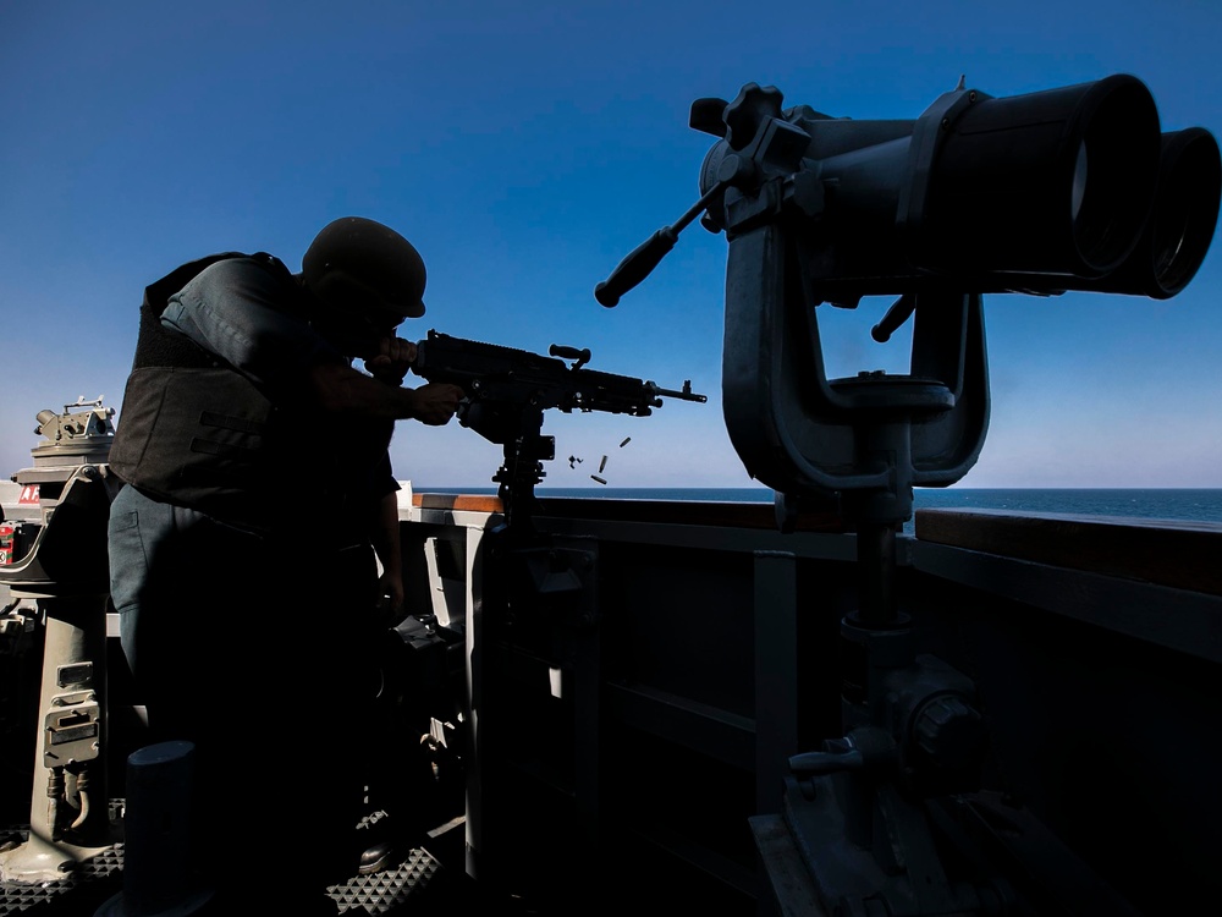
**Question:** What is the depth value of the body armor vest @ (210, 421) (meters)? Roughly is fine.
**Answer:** Maybe 1.5m.

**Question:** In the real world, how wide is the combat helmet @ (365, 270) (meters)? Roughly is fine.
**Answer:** Probably around 0.2m.

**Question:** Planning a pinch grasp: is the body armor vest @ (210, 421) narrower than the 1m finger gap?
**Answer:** yep

